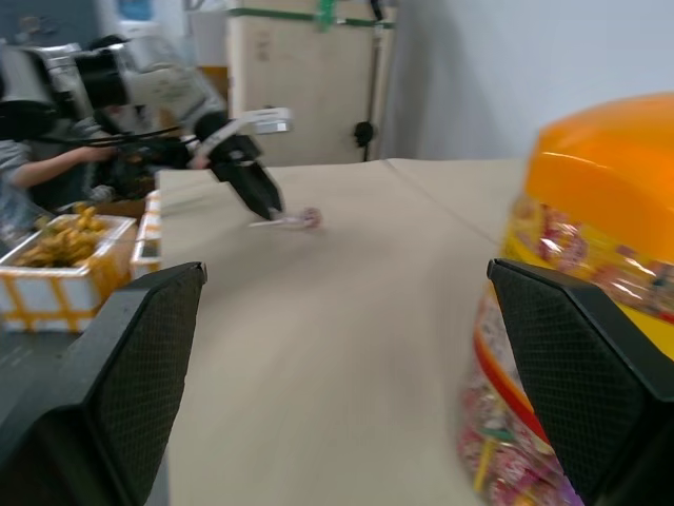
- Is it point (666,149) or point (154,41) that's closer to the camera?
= point (666,149)
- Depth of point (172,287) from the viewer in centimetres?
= 8.2
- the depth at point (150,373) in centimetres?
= 6.9
